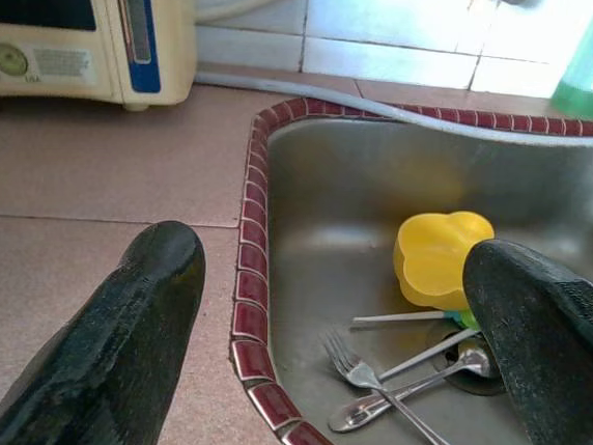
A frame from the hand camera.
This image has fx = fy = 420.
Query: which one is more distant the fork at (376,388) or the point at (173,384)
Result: Looks like the fork at (376,388).
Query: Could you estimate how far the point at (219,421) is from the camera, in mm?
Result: Approximately 149 millimetres.
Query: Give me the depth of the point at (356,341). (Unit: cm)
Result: Around 37.4 centimetres.
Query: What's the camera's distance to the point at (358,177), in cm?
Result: I'd say 42.8 centimetres.
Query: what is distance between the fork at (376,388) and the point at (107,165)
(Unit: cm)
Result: I'd say 26.2 centimetres.
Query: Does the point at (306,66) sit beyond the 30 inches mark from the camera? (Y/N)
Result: N
